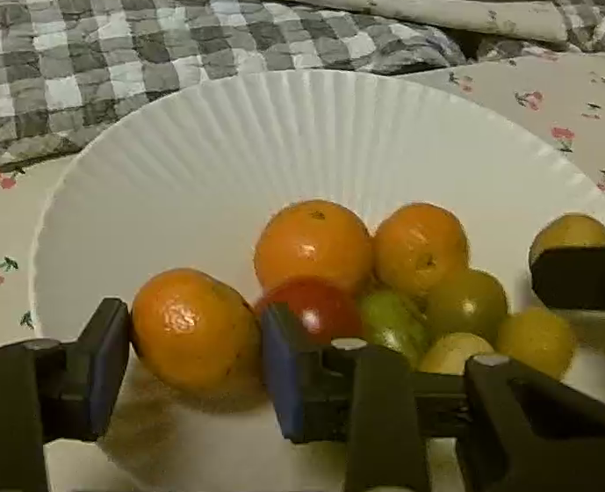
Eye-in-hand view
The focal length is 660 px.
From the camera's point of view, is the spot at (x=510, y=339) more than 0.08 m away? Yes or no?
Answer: yes
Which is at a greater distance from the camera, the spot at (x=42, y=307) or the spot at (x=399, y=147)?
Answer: spot at (x=399, y=147)
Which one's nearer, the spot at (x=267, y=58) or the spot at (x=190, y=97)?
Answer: spot at (x=190, y=97)
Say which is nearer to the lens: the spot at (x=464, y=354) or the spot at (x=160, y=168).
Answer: spot at (x=464, y=354)
